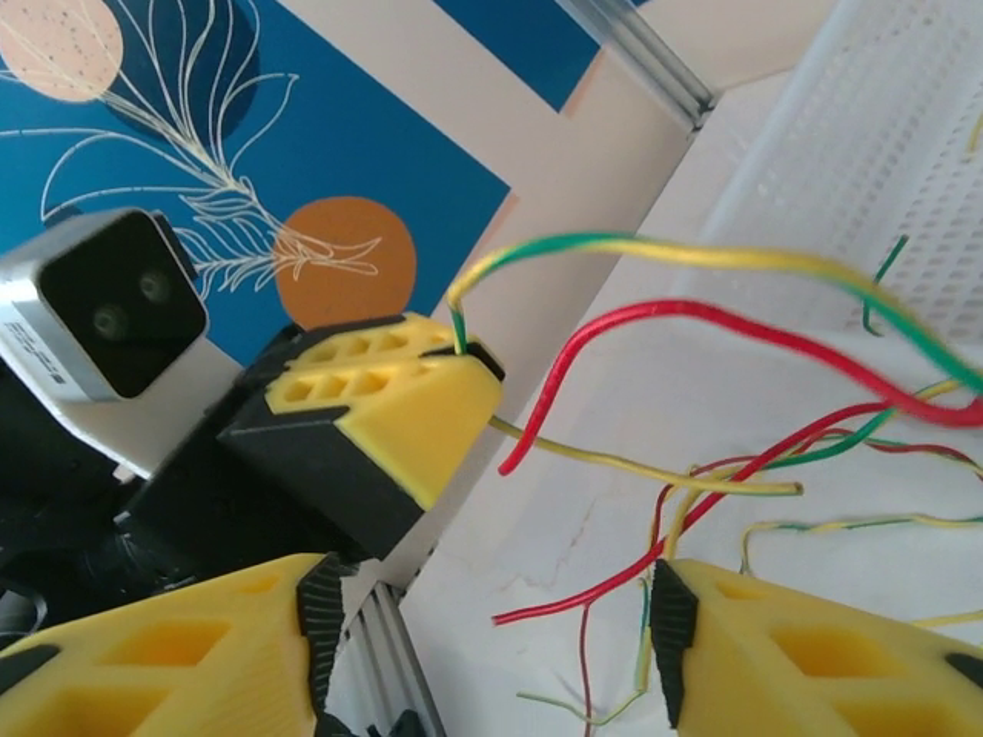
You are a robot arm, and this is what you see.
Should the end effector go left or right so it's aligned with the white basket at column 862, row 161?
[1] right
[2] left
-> [1] right
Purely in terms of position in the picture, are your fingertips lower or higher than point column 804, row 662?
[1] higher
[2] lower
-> [1] higher
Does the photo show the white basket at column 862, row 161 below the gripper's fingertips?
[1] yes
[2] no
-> [2] no
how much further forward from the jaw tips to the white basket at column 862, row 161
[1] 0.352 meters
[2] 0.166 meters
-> [1] 0.352 meters
